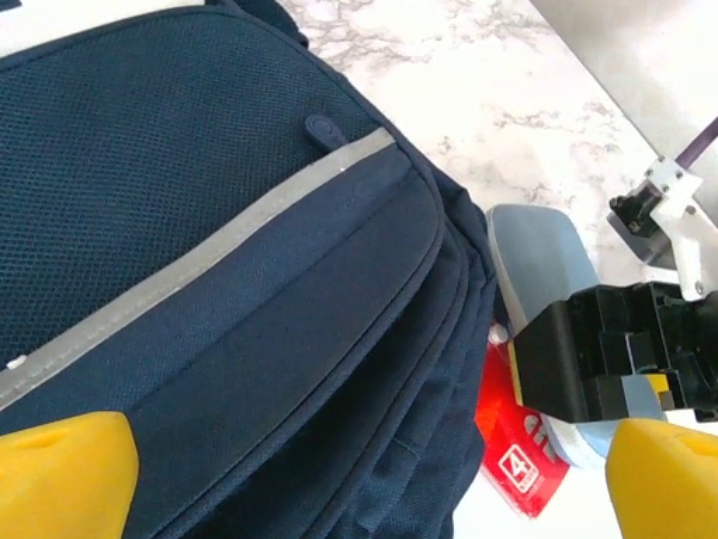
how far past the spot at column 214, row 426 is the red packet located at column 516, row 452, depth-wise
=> 167 mm
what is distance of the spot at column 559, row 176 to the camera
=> 478 mm
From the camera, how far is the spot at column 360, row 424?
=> 166 mm
